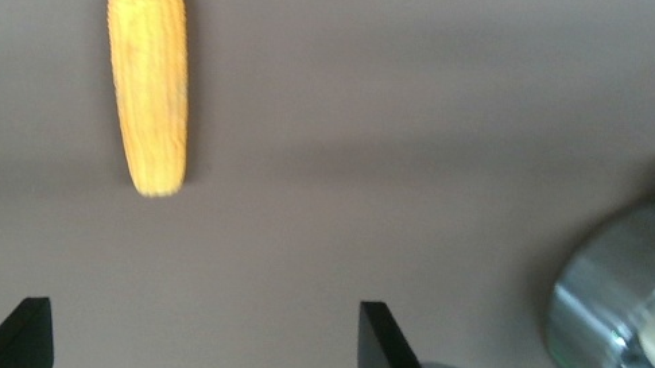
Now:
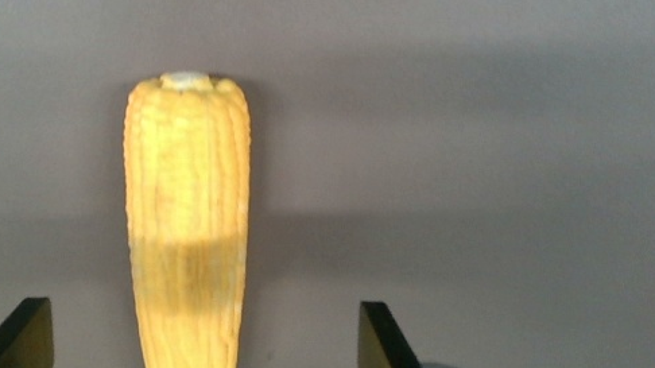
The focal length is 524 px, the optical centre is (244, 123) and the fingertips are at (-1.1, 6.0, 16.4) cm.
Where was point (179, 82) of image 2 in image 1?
out of view
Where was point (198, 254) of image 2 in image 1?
[155, 84]
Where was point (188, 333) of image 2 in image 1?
[151, 134]
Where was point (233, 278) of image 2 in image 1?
[177, 101]
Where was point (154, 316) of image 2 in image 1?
[130, 124]
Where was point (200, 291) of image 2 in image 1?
[157, 108]
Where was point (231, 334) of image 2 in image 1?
[178, 139]
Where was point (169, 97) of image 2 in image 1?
out of view
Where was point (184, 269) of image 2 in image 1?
[147, 93]
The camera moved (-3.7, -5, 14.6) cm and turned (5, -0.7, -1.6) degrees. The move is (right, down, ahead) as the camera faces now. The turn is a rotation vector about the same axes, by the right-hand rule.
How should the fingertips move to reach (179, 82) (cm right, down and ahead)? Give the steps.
In image 1: out of view, so can't triangulate
Depth by eye ≈ 20.4 cm
Right of the camera = (x − centre x) × depth ÷ focal length = (179 − 244) × 20.4 ÷ 524 = -2.5 cm
Down from the camera = (y − centre y) × depth ÷ focal length = (82 − 123) × 20.4 ÷ 524 = -1.6 cm
Offset = (right, down, depth) − fingertips = (-2.5, -1.6, 20.4) − (-1.1, 6.0, 16.4) = (-1.4, -7.6, 4.0) cm
Between the fingers? no
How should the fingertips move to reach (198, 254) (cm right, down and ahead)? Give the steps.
In image 1: (155, 84)
Lens distortion: small
Without the rotation = (155, 84) rotated by (-5, 0.7, 1.6) degrees = (162, 127)
Disparity in y = 127 − 254 = -127 px
Pixels from centre = 127 − 123 = 4 px
Depth = (focal length × move down − pixels from centre × move ahead) ÷ disparity = (524 × (-5) − 4 × 14.6) ÷ (-127) = (-2620 − 58.4) ÷ (-127) = -2678.4 ÷ (-127) = 21.1 cm
Right of the camera = (x − centre x) × depth ÷ focal length = (198 − 244) × 21.1 ÷ 524 = -1.9 cm
Down from the camera = (y − centre y) × depth ÷ focal length = (254 − 123) × 21.1 ÷ 524 = 5.3 cm
Offset = (right, down, depth) − fingertips = (-1.9, 5.3, 21.1) − (-1.1, 6.0, 16.4) = (-0.8, -0.7, 4.7) cm
Between the fingers? no
